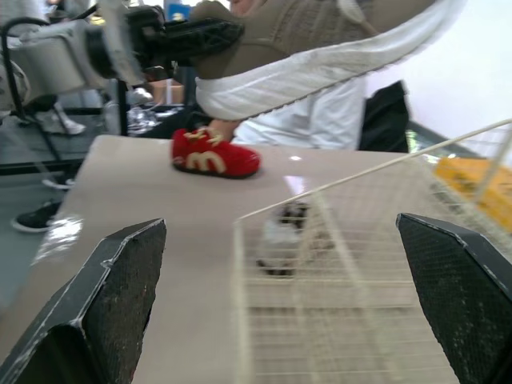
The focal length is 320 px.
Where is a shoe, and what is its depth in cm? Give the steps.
Location: (202, 152)
Opposite edges: (172, 147), (260, 159)
Apparent size = √((260 - 172)² + (159 - 147)²) = 89 px
Physical size ≈ 14.7 cm
Depth = focal length × physical size / apparent size = 320 × 14.7 / 89 = 52.9 cm
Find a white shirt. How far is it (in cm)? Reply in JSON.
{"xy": [324, 120], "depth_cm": 85.4}
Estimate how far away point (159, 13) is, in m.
0.290
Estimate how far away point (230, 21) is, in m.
0.286
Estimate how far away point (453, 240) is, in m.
0.073
